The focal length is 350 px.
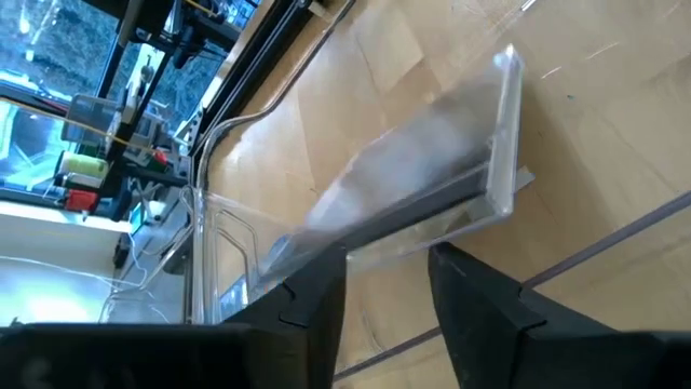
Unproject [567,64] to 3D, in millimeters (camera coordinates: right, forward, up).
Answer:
(113, 178, 69)

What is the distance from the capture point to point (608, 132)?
0.16m

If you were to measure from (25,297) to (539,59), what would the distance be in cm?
426.2

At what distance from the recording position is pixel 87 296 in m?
3.44

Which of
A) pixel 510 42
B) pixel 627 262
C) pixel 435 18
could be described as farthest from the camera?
pixel 435 18

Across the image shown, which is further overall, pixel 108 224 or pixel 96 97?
pixel 108 224

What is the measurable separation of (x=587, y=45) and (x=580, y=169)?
0.07 metres

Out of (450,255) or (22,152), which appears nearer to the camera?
(450,255)

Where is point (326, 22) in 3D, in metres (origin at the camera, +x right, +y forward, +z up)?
(-0.024, 0.382, 0.194)

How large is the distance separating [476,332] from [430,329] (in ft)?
0.44

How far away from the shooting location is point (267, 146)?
0.42 meters

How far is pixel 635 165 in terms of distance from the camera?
0.480 feet

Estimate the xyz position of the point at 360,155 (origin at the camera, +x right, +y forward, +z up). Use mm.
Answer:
(9, 278, 35)

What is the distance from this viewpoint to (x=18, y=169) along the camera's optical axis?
140.32 inches

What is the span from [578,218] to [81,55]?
4.03 metres

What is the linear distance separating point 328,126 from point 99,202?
8.749 ft

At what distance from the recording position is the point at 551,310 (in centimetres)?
6.3

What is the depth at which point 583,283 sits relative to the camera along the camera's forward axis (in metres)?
0.15

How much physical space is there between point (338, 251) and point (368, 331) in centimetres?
15.6

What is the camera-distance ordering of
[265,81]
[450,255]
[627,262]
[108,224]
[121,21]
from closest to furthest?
[450,255], [627,262], [265,81], [121,21], [108,224]

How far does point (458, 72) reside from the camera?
9.07 inches

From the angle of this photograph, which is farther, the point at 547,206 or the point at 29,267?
the point at 29,267

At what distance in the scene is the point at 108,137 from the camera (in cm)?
198.6
